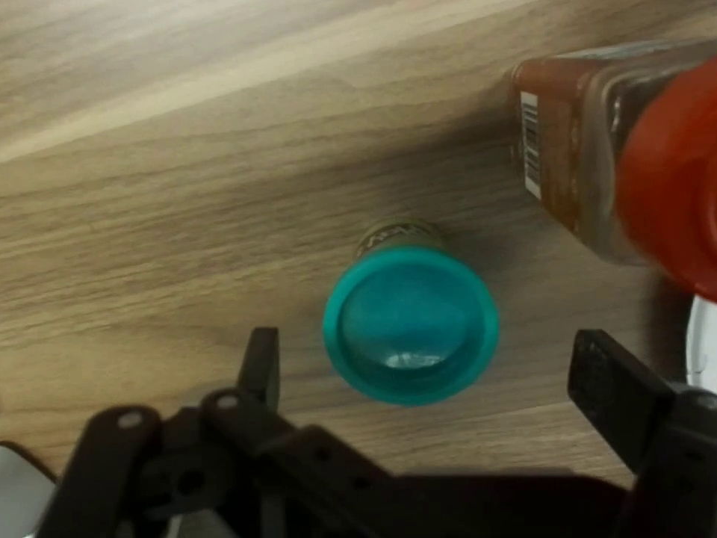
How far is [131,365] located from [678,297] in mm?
220

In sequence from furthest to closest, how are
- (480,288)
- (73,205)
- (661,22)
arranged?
(73,205)
(661,22)
(480,288)

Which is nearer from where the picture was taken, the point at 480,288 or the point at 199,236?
the point at 480,288

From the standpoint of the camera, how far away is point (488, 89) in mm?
186

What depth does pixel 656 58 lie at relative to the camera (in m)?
0.109

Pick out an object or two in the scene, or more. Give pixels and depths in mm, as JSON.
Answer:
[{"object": "teal-lidded tub", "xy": [411, 324], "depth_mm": 162}]

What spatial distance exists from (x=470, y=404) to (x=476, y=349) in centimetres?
8.0

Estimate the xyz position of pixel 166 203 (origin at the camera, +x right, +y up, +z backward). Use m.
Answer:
(-0.073, 0.025, -0.203)

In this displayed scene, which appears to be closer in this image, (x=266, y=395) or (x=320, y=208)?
(x=266, y=395)

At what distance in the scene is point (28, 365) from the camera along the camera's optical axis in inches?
9.14

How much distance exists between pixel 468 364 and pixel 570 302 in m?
0.072

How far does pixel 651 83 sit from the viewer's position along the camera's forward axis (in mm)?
106

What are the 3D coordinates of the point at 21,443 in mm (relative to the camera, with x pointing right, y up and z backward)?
(-159, -82, -248)

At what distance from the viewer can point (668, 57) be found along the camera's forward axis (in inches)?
4.24

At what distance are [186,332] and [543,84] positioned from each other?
0.160 m

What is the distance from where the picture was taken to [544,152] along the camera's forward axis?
0.150m

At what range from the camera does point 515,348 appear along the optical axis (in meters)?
0.222

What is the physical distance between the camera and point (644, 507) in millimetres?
80
